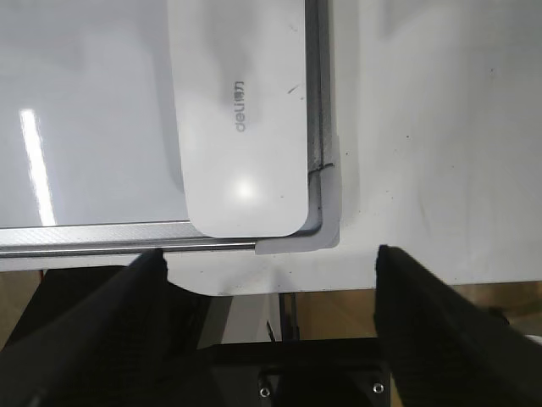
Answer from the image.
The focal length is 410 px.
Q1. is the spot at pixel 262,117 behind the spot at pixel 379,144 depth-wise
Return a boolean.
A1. False

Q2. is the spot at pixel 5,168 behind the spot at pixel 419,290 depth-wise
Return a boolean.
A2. True

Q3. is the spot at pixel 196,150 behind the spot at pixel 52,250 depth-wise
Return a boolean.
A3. False

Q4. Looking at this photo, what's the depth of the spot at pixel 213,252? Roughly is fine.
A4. Somewhere near 26 cm.

